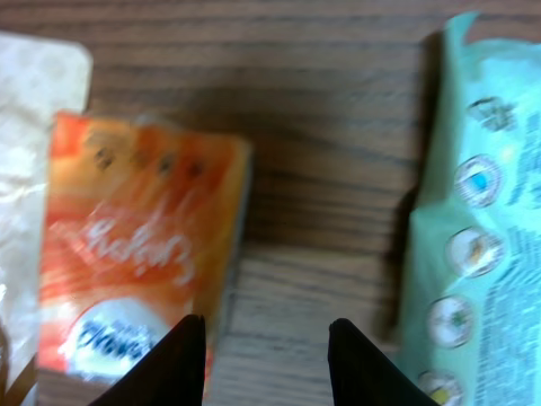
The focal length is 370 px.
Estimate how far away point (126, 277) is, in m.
0.098
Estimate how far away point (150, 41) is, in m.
0.111
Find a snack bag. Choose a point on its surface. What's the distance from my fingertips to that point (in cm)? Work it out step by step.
Where the fingertips would meet: at (270, 336), depth ~ 9.5 cm
Snack bag: at (147, 186), depth ~ 9.3 cm
Forward = object depth - fingertip depth = 9.3 - 9.5 = -0.2 cm
Right of the fingertips ~ -3.1 cm
Down from the fingertips ~ -3.9 cm
Distance = sqrt(forward**2 + right**2 + down**2) = sqrt((-0.2)**2 + (-3.1)**2 + (-3.9)**2) = 5.0 cm
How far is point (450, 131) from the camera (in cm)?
9.6
